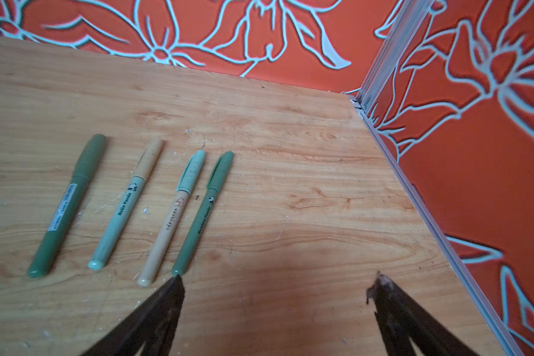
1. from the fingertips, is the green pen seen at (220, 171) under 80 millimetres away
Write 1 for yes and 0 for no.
0
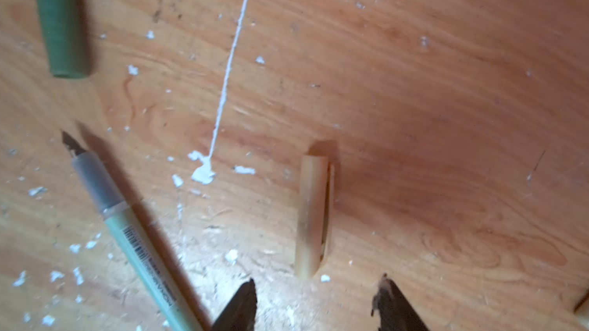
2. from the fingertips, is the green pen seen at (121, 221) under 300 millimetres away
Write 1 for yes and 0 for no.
1
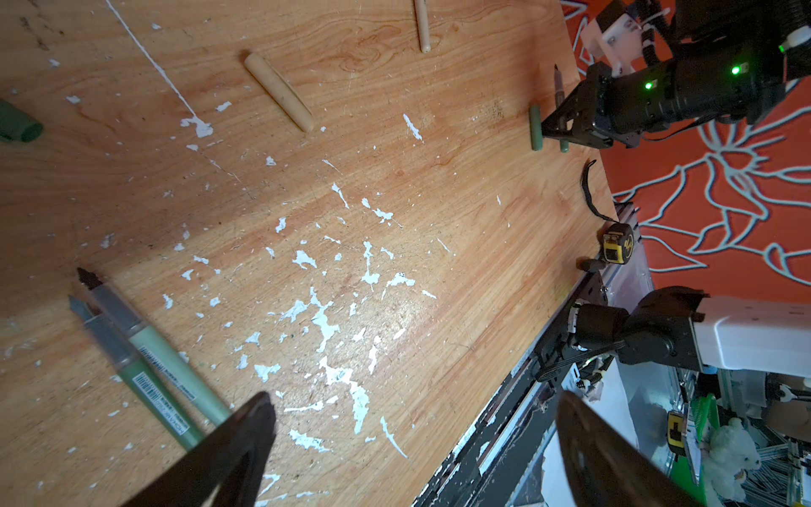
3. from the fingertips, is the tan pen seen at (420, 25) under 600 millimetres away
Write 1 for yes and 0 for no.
1
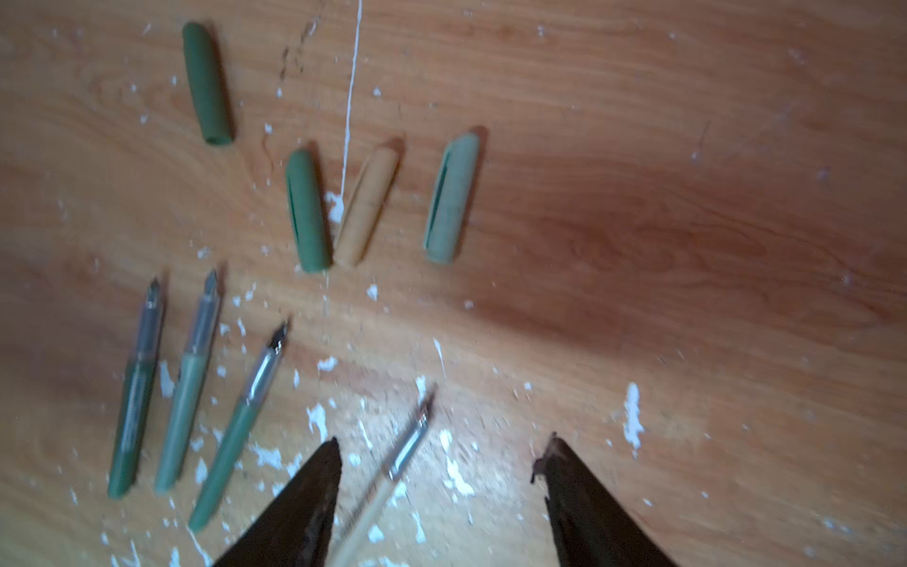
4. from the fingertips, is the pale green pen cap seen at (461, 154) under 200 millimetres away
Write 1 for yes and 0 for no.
1
